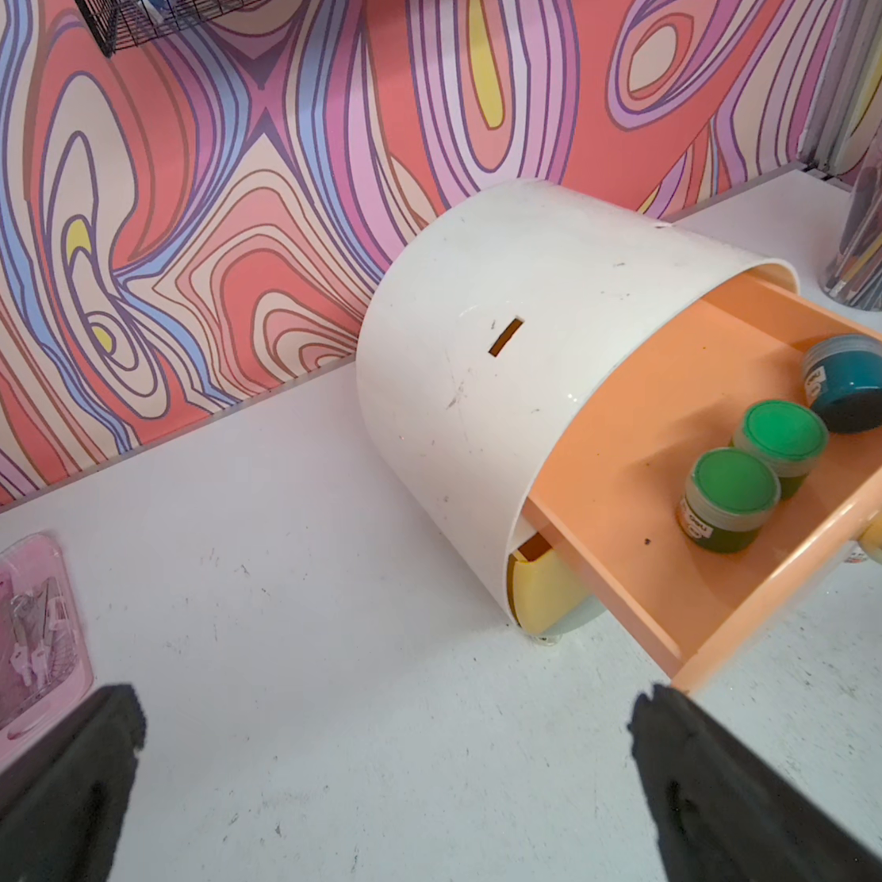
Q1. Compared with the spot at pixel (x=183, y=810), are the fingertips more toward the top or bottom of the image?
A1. The fingertips are nearer the top of the image than the spot at pixel (x=183, y=810).

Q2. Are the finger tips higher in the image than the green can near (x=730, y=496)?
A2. No.

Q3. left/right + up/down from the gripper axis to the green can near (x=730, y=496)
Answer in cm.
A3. You'd move 14.9 cm to the right and 4.3 cm down.

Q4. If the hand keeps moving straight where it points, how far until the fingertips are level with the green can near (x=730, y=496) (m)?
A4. The green can near (x=730, y=496): 0.127 m.

